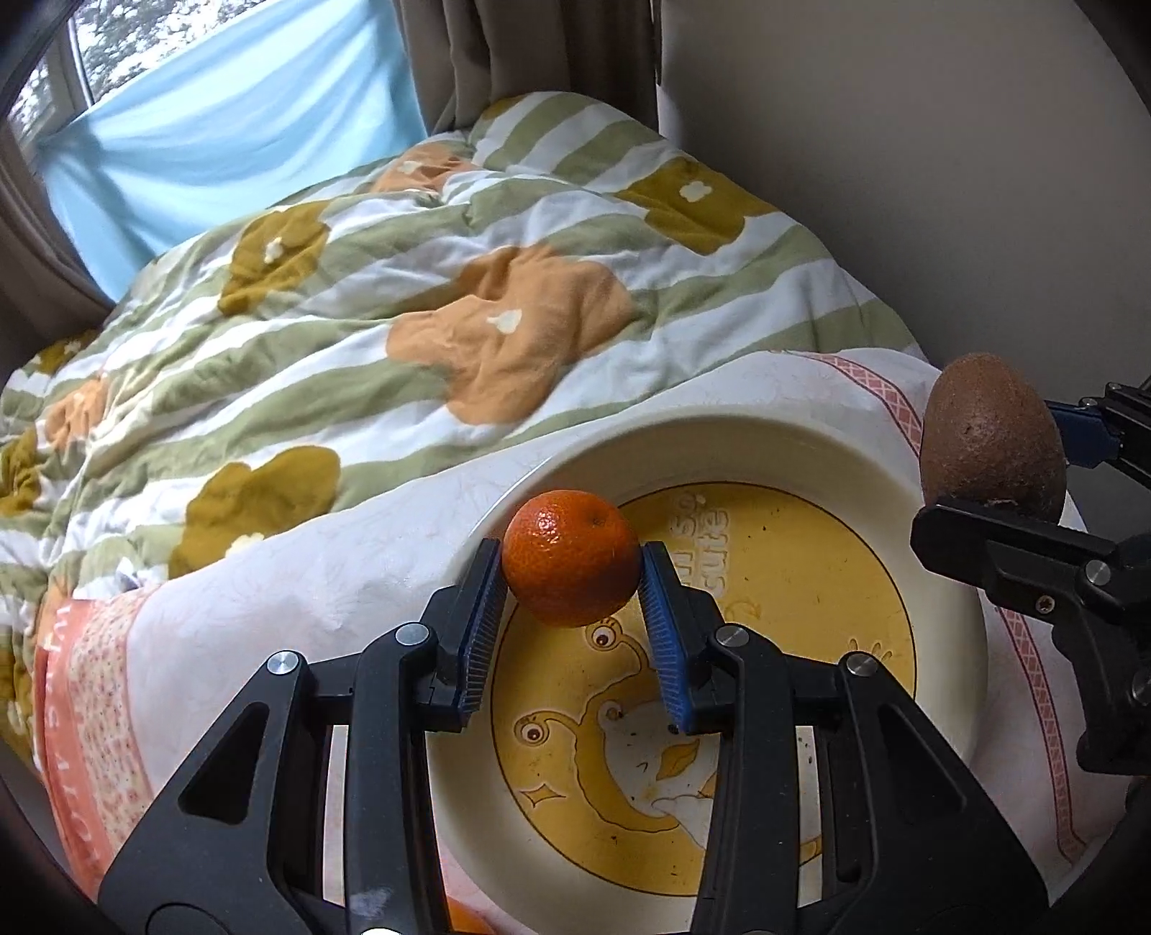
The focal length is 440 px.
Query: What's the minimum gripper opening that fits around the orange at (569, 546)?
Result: 3.4 centimeters.
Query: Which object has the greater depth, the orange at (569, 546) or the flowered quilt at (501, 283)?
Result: The flowered quilt.
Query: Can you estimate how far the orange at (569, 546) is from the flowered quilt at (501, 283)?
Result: 48.7 centimeters.
